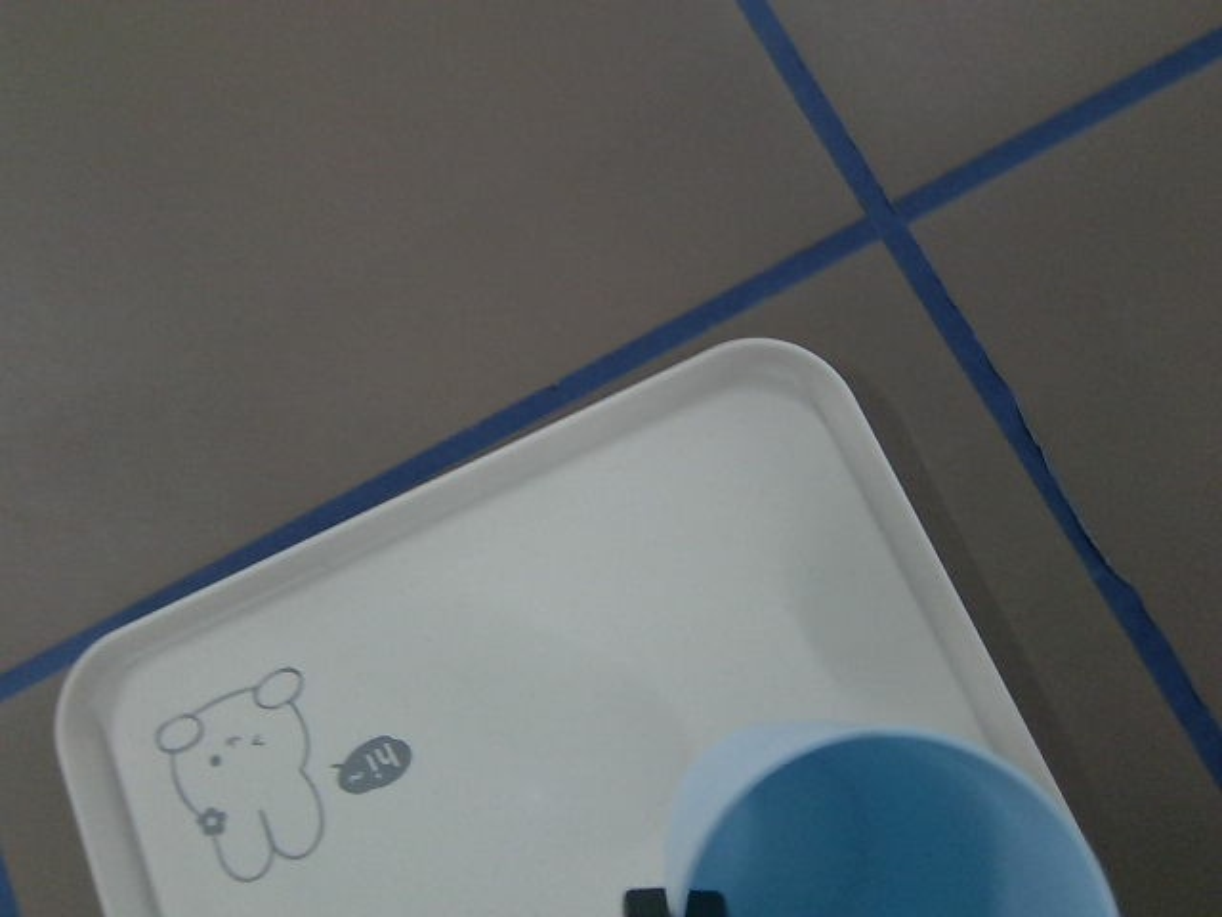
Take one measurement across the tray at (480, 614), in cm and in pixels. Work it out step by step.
Real size ≈ 31.6 cm
Edge pixels: (66, 784), (939, 561)
Apparent size = √((939 - 66)² + (784 - 561)²) = 901 px
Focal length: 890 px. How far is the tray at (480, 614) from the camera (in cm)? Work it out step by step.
Distance = focal length · real size / apparent size = 890 · 31.6 / 901 = 31.2 cm
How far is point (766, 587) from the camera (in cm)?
30.2
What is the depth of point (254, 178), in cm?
35.9
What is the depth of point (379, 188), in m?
0.350
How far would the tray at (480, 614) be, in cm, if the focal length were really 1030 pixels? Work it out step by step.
Distance = focal length · real size / apparent size = 1030 · 31.6 / 901 = 36.1 cm
